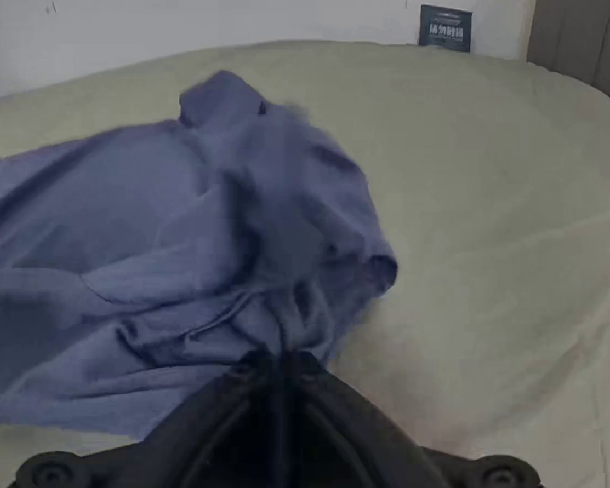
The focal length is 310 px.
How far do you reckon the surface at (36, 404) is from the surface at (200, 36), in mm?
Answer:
959 mm
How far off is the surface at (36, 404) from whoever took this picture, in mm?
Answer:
119 mm
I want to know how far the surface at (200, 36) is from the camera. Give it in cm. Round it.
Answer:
75 cm
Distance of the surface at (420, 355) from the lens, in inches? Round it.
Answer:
6 in
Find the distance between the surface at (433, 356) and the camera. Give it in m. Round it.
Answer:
0.16 m
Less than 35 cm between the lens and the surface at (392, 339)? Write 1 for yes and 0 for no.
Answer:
1
